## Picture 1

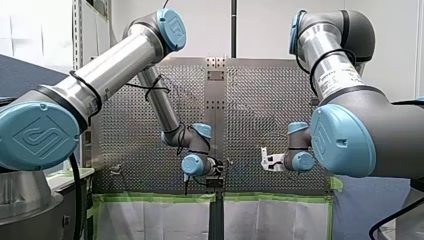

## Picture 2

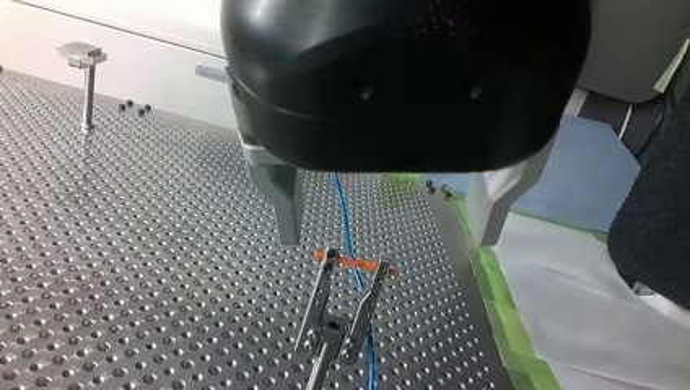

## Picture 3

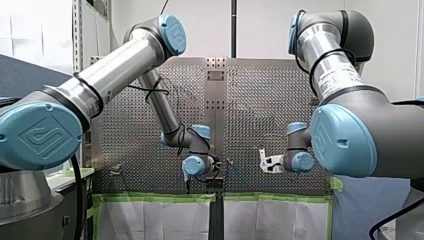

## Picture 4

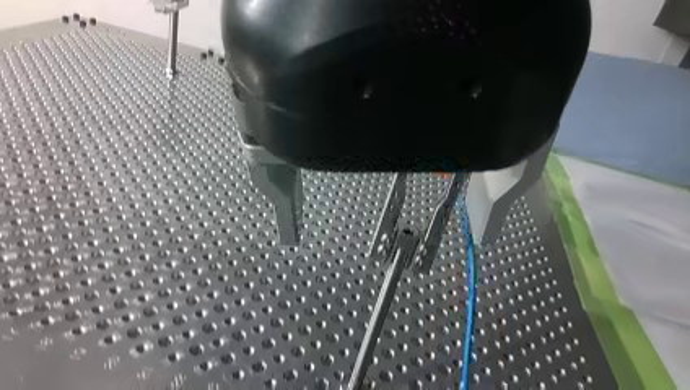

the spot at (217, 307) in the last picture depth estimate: 14 inches
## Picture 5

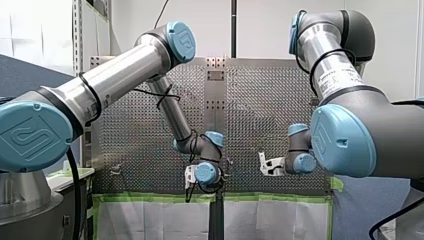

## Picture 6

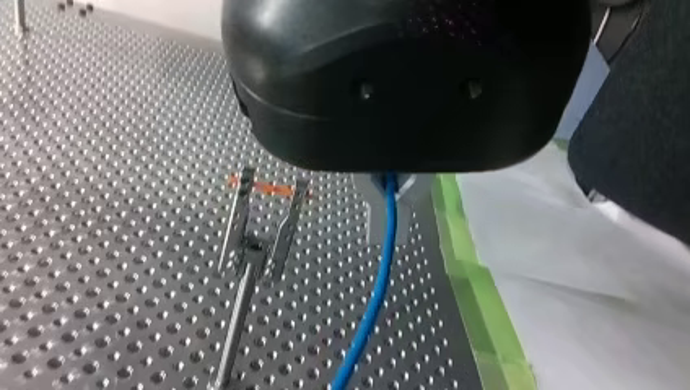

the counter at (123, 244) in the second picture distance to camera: 19 inches
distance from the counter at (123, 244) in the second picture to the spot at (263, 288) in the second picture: 5 inches
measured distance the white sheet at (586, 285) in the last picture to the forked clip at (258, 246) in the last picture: 17 inches
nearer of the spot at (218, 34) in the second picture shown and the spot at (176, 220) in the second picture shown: the spot at (176, 220) in the second picture shown
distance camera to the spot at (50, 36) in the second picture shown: 48 inches
